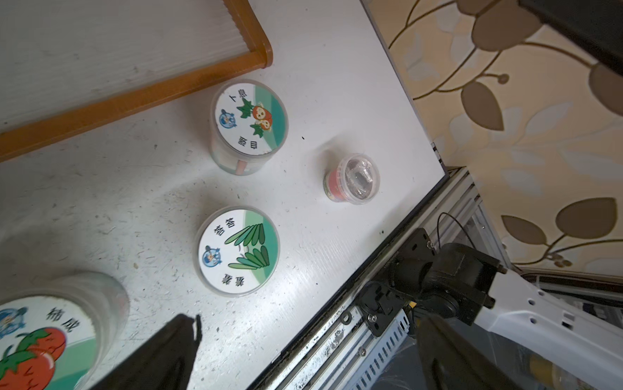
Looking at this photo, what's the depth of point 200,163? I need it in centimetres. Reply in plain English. In camera coordinates, point 200,163 has a depth of 29.9 centimetres.
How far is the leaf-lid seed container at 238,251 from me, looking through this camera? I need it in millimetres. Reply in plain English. The distance from the camera to the leaf-lid seed container at 238,251 is 226 millimetres.
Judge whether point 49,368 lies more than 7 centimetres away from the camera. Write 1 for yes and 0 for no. 1
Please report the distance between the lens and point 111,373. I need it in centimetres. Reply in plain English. Point 111,373 is at a depth of 6.5 centimetres.
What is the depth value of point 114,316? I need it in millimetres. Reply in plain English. Point 114,316 lies at roughly 207 millimetres from the camera.
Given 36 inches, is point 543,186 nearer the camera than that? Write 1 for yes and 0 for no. 1
